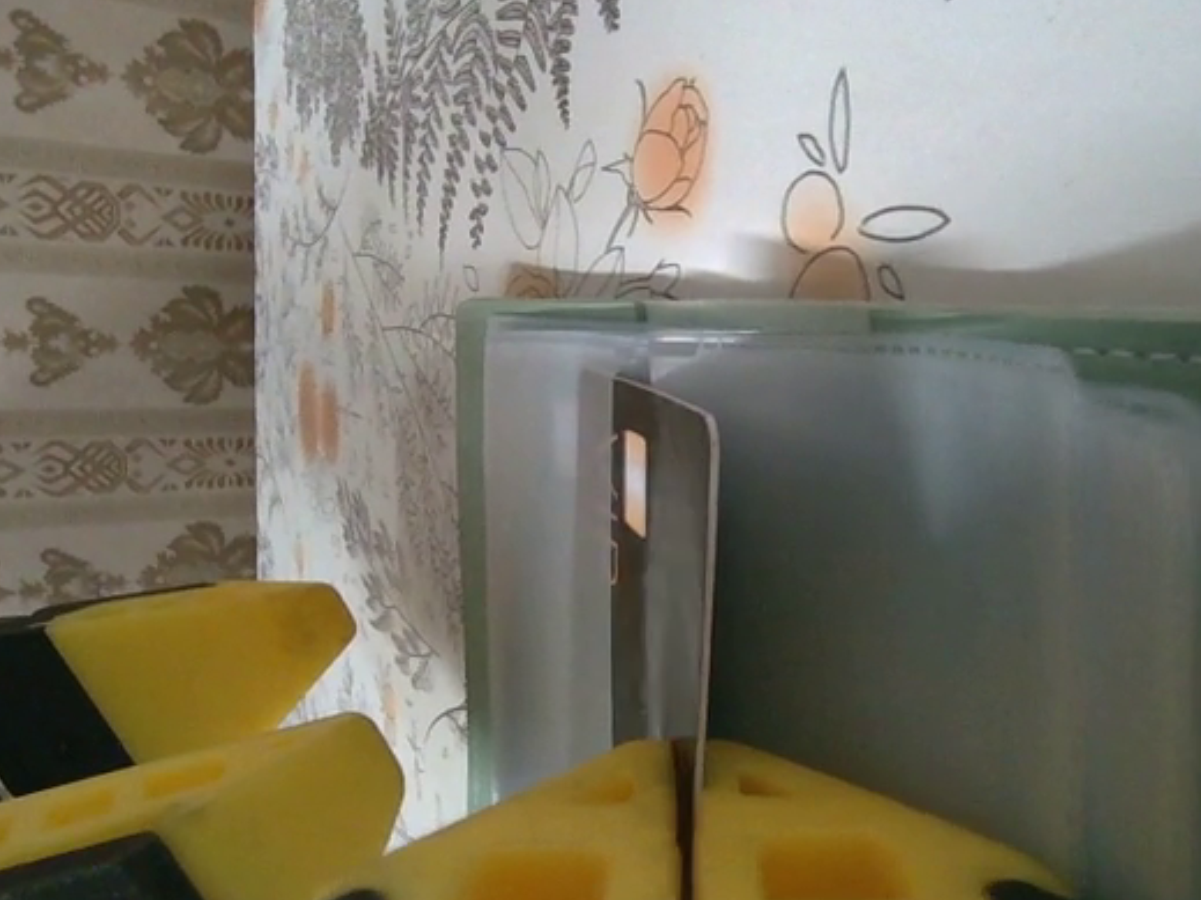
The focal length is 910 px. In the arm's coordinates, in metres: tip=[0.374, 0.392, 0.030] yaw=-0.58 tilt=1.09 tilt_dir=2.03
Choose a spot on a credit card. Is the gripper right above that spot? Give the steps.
Credit card: pixel (667, 579)
Where the gripper would land: (799, 756)
Offset right in the image ≈ -0.012 m
Offset up in the image ≈ 0.020 m
Image right, in the arm's axes = (cos(yaw), sin(yaw)) = (cos(-0.58), sin(-0.58)) = (0.836, -0.548)
Image up, in the arm's axes = (-sin(yaw), cos(yaw)) = (0.548, 0.836)
Move = offset right × image right + offset up × image up = -0.012 × (0.836, -0.548) + 0.020 × (0.548, 0.836) = (0.001, 0.023) m
Target = tip + move = (0.374, 0.392) + (0.001, 0.023) = (0.375, 0.415) m
Length of the move = √(0.001² + 0.023²) = 0.023 m
Lined up (within 0.02 m)? 0.023 ≥ 0.02, so no
